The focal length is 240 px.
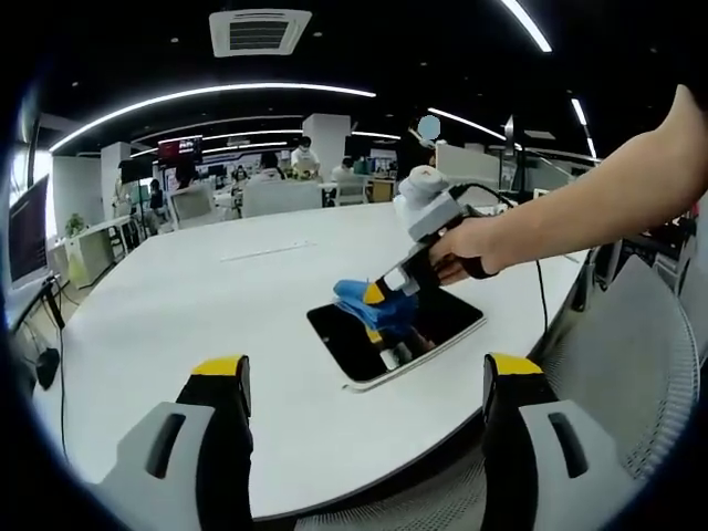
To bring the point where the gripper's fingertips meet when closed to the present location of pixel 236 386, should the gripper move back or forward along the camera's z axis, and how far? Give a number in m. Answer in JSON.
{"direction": "back", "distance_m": 0.048}

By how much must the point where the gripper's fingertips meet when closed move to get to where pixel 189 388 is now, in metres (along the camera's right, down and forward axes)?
(-0.070, 0.002, -0.059)

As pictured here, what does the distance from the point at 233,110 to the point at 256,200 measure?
486.3cm

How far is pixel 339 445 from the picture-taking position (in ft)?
0.501

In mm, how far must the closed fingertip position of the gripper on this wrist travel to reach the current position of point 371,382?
121

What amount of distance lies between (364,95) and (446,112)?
183.4cm

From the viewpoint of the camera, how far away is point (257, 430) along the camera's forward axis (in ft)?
0.503

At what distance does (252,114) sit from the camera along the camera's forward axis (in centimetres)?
413.8

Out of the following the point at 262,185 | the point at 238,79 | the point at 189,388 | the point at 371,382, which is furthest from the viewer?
the point at 238,79

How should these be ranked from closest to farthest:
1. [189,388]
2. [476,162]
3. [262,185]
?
1. [189,388]
2. [262,185]
3. [476,162]

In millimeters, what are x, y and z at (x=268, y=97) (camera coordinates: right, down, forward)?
(-2122, -3560, 3857)

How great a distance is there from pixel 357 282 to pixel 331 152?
5.191 metres

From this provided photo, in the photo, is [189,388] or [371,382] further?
[371,382]

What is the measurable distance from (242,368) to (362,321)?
23.9 centimetres

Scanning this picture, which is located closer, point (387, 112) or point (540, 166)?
point (540, 166)

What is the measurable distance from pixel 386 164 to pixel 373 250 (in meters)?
4.310

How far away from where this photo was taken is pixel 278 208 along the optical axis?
1.175 m

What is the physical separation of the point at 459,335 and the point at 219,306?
379mm

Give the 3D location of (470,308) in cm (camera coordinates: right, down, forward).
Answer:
(16.8, 7.5, 34.3)

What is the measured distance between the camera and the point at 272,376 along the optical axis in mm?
220

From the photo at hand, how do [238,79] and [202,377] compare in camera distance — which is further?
[238,79]

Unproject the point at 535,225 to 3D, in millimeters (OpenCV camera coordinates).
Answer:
(166, -35, 181)

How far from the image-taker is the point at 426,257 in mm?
249

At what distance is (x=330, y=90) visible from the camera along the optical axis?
3.765 meters

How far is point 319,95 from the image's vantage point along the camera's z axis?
4.094 metres

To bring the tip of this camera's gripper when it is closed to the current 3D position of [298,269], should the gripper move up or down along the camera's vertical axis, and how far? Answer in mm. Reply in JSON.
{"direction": "up", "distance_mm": 33}

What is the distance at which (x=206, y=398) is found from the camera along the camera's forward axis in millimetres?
64
